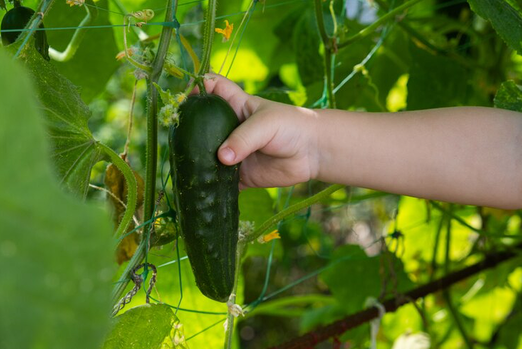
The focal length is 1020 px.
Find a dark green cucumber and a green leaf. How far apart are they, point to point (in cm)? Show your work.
Dark green cucumber: pixel (206, 192), depth ≈ 58.7 cm
Green leaf: pixel (64, 123), depth ≈ 60.8 cm
Offset across the image ≈ 9.5 cm
Depth offset = 60.8 - 58.7 = 2.1 cm
Distance = sqrt(offset across the image^2 + depth offset^2) = sqrt(9.5^2 + 2.1^2) = 9.7 cm
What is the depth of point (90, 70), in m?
0.85
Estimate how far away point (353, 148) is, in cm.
66.8
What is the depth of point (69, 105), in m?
0.61
